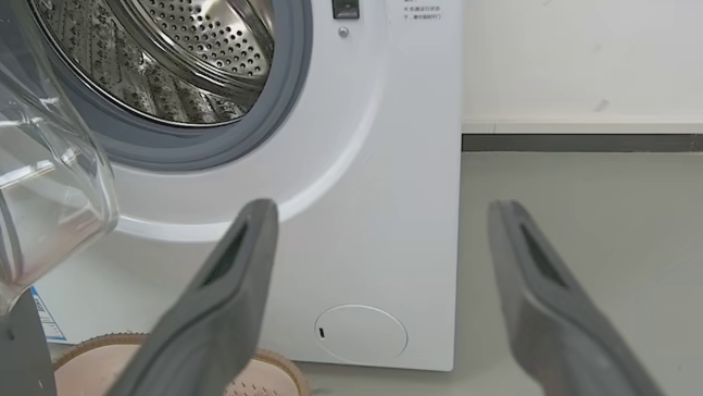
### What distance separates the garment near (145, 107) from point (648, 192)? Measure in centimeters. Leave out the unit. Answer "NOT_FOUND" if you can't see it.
NOT_FOUND

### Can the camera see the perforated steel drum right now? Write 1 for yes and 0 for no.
1

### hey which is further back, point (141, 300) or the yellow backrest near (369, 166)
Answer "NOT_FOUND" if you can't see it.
NOT_FOUND

